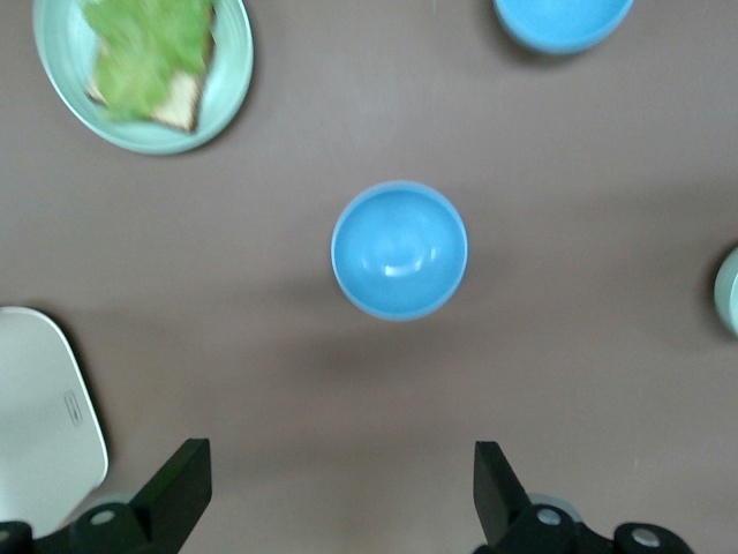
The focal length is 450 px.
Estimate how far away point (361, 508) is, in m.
0.566
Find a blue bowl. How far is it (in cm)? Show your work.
Location: (398, 245)
Edges: (399, 181), (399, 320)
Size in the image = 320 - 181 = 139 px
Actual size ≈ 13.8 cm
Distance = focal length * actual size / size in the image = 450 * 13.8 / 139 = 44.7 cm
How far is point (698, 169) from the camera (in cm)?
48.1
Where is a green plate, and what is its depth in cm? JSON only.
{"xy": [65, 37], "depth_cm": 43.1}
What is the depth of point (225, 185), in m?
0.474
